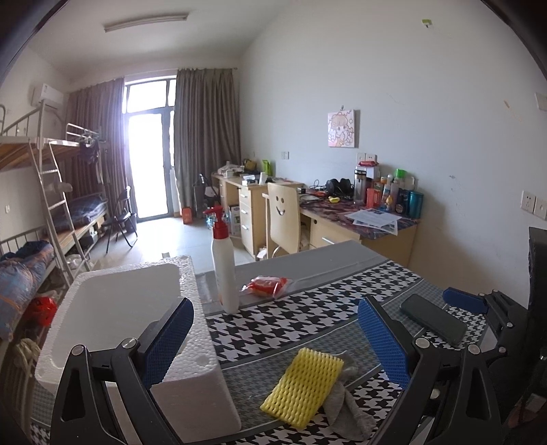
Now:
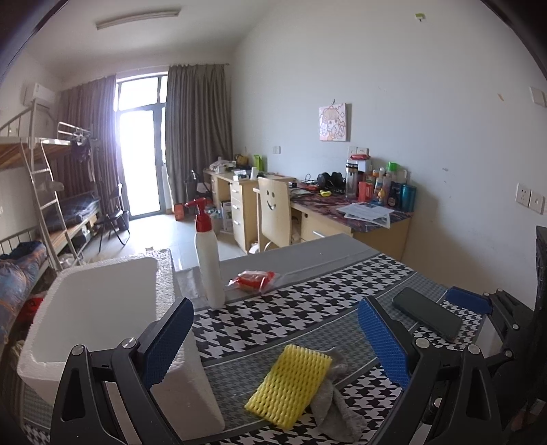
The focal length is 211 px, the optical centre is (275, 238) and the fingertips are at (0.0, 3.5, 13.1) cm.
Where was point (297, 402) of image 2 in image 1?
[311, 403]
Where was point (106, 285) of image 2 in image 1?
[125, 290]
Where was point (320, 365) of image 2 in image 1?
[333, 368]
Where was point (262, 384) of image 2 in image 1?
[277, 386]
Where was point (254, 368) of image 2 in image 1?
[269, 370]
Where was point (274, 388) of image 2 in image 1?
[288, 389]
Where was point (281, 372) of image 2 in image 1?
[295, 374]
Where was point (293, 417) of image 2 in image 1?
[307, 417]
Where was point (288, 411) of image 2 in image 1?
[302, 411]
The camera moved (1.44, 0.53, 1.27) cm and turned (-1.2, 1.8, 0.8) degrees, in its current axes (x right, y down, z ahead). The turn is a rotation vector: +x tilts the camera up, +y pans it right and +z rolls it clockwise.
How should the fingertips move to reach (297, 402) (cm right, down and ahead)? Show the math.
Match in image 1: (311, 403)
Lens distortion: too large to triangulate
Depth by eye ≈ 18.3 cm
Right of the camera ≈ 2.5 cm
Down from the camera ≈ 18.3 cm
Offset = (right, down, depth) - fingertips = (2.5, 18.3, 18.3) - (0.0, 3.5, 13.1) = (2.5, 14.8, 5.2) cm
Between the fingers? no
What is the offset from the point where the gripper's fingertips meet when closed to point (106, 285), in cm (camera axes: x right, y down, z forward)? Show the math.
Match in image 1: (125, 290)
Lens distortion: too large to triangulate
Depth by eye ≈ 19.1 cm
Right of the camera ≈ -20.5 cm
Down from the camera ≈ 5.7 cm
Offset = (right, down, depth) - fingertips = (-20.5, 5.7, 19.1) - (0.0, 3.5, 13.1) = (-20.5, 2.2, 6.0) cm
Between the fingers? no
